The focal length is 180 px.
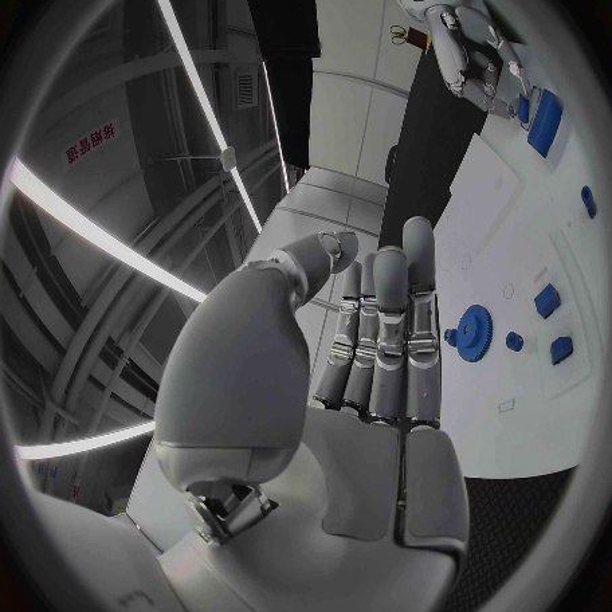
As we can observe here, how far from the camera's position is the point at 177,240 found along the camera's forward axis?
1.800 metres

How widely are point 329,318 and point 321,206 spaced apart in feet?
3.928

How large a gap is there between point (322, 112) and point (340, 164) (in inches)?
22.34

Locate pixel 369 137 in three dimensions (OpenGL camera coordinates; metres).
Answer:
(0.676, 1.423, -1.543)

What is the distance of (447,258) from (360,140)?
1920 mm

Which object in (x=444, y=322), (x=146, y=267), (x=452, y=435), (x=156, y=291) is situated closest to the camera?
(x=452, y=435)

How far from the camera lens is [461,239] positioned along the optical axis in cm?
24.8

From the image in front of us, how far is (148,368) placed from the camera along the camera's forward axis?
1726 millimetres

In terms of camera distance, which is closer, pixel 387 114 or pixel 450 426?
pixel 450 426

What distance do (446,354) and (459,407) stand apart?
3.22 inches

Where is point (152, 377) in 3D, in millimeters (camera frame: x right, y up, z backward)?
(-1987, -754, -1787)

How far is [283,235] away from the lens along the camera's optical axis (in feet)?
5.749

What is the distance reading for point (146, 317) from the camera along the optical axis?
1.431m

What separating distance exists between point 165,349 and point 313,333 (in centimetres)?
204.0

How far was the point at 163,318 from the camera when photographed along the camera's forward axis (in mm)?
1860

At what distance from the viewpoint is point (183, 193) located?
6.904 ft

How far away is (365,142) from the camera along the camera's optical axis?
5.276 feet

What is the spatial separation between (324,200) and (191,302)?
6.467ft

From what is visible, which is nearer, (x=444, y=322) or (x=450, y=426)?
(x=450, y=426)

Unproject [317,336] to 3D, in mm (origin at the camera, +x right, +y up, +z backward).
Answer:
(81, -168, -1264)

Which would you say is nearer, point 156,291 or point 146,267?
point 146,267

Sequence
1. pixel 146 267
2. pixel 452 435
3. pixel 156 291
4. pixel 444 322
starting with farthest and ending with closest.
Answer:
pixel 156 291 → pixel 146 267 → pixel 444 322 → pixel 452 435

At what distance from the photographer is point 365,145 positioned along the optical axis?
5.366ft
